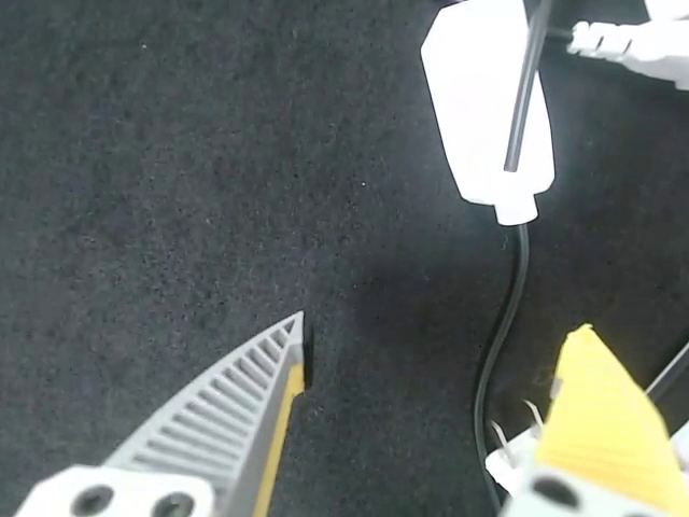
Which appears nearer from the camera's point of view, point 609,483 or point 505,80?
point 609,483

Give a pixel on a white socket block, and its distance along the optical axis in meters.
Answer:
[489,101], 0.118 meters

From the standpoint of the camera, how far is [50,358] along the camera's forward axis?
15.6cm

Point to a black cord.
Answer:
[507,324]

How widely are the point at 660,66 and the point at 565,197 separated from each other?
0.04 m

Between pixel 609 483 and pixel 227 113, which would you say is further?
pixel 227 113

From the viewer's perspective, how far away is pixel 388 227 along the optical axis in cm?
14.9

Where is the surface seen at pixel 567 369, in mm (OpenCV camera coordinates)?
(47, 23, 98)

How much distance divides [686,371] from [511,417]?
0.06m

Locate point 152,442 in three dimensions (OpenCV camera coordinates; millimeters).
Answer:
(-30, 32, 83)

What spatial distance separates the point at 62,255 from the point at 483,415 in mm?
140

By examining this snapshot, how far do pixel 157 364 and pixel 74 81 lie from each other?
90 millimetres

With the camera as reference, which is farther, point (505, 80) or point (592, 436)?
point (505, 80)

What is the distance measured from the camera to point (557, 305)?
0.15 metres

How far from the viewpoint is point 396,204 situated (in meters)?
0.15

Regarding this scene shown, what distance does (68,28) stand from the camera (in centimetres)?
14.5

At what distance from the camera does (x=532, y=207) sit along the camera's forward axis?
5.12 inches

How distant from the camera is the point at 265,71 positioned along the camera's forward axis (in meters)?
0.14

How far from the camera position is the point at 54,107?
0.485ft
